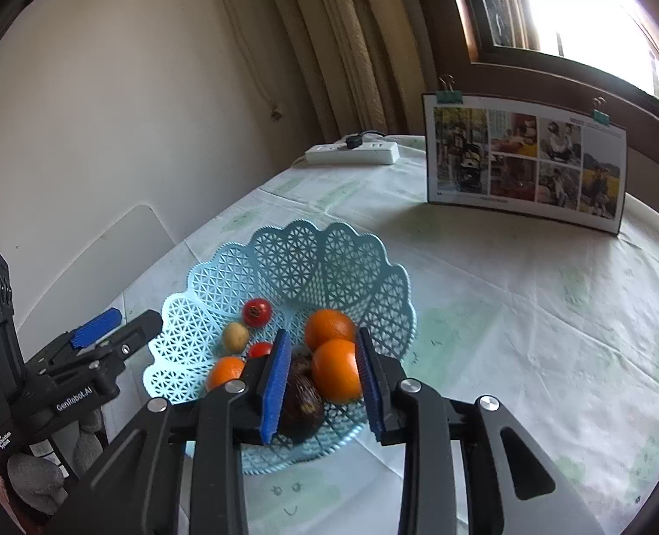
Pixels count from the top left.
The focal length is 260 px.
How much distance separates the camera from point (342, 389)?
=> 137 mm
Estimate how far from the lens point (399, 112) is.
=> 648 mm
Given 100 mm, is point (438, 329) nearer the camera than that?
=> nope
